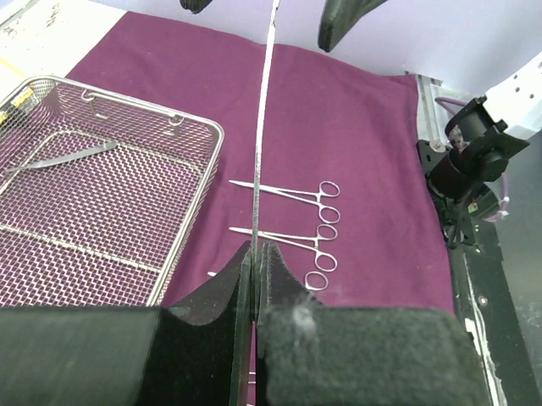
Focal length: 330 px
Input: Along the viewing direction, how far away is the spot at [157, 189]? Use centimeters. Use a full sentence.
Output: The spot at [157, 189] lies at roughly 42.3 cm from the camera.
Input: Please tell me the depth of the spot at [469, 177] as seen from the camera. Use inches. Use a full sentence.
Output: The camera sees the spot at [469, 177] at a depth of 18.0 in.
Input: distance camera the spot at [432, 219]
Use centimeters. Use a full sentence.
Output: From the lens, the spot at [432, 219] is about 47.9 cm away.
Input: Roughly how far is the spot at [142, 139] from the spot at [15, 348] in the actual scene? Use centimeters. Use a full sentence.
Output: The direct distance between the spot at [142, 139] and the spot at [15, 348] works out to 45.3 cm.
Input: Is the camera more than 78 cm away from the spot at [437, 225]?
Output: No
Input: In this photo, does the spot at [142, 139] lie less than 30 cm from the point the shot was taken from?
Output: No
